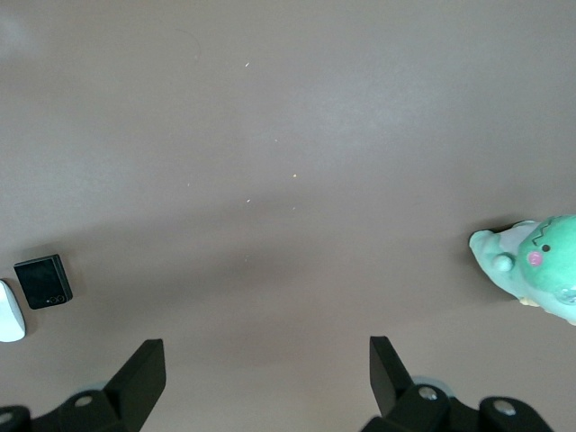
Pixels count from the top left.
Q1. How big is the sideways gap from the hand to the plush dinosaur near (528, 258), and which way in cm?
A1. right 29.6

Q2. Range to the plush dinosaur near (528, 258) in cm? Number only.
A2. 40.9

